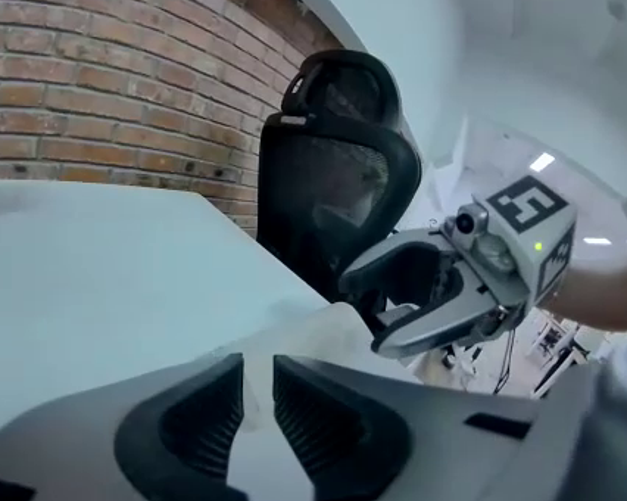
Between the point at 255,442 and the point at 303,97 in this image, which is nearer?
the point at 255,442

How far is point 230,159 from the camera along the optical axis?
677mm

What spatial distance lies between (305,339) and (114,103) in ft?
2.064

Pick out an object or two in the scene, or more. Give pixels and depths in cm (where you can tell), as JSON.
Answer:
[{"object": "brick wall", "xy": [53, 59]}, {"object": "case", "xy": [345, 324], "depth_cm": 24.3}]

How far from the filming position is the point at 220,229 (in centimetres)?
38.2

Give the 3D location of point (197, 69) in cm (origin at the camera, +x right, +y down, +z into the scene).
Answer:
(-28.2, -49.2, 44.0)

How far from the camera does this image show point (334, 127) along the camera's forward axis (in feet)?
1.269

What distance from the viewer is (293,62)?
65.8 centimetres

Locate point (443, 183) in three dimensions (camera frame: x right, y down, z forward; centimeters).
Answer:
(158.4, -77.7, 255.4)

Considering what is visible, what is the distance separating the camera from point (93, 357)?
9.7 cm

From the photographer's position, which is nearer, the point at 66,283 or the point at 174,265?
the point at 66,283

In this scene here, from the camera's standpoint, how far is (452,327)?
5.80 inches

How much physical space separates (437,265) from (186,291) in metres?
0.254

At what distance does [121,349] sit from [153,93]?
0.598 m

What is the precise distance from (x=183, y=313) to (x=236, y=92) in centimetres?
67.7

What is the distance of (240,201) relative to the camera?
807 millimetres

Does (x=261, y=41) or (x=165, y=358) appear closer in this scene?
(x=165, y=358)

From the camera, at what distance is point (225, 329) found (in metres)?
0.191
